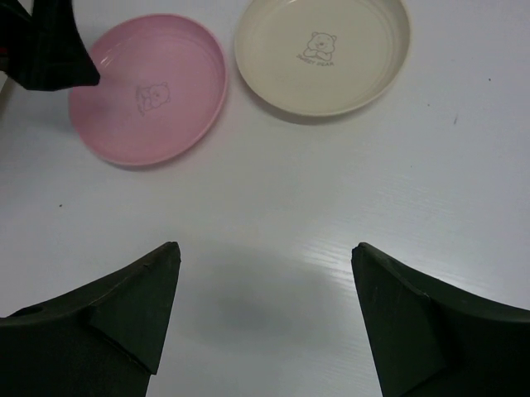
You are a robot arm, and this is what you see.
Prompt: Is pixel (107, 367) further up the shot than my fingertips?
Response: no

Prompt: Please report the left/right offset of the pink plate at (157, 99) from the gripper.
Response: left: 13.3 cm

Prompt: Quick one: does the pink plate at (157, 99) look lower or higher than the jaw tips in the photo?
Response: higher

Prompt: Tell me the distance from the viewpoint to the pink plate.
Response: 39.8 cm

